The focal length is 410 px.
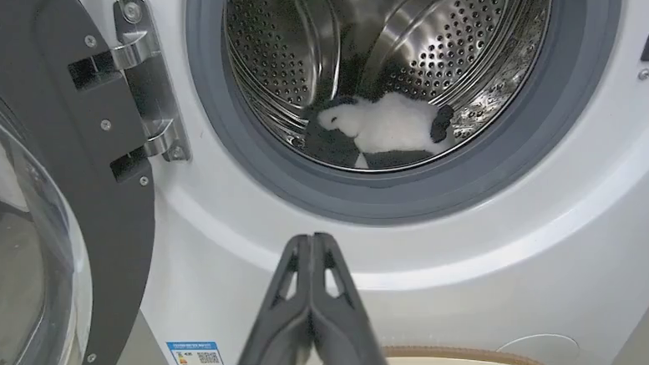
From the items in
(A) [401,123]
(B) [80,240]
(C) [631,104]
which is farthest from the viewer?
(A) [401,123]

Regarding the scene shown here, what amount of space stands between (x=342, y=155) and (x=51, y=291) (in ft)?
1.292

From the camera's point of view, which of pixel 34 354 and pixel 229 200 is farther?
pixel 229 200

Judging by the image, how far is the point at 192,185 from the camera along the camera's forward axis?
1.344 feet

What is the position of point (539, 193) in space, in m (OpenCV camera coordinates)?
(0.210, 0.011, 0.406)

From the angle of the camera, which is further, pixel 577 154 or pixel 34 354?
pixel 577 154

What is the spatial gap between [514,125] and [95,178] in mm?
375

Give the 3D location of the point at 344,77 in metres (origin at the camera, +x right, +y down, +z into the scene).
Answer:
(0.032, -0.182, 0.727)

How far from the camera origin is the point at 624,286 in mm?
446

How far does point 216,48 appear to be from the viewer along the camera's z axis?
1.106 feet

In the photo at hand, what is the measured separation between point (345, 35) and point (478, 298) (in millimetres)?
464

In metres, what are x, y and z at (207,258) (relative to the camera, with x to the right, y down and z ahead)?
(-0.129, 0.083, 0.436)

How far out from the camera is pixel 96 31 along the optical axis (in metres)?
0.278

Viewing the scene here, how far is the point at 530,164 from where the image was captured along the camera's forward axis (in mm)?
388

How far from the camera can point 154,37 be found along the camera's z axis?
1.080 feet

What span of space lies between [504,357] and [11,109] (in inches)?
20.43

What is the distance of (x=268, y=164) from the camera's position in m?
0.396

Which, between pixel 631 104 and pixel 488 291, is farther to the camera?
pixel 488 291

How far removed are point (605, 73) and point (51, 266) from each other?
452 mm

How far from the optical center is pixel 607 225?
15.75 inches

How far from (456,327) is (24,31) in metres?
0.497

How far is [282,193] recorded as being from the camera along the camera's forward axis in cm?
41.3

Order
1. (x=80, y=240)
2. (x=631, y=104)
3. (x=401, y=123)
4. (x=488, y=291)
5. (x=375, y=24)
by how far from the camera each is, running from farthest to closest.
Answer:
(x=375, y=24)
(x=401, y=123)
(x=488, y=291)
(x=631, y=104)
(x=80, y=240)
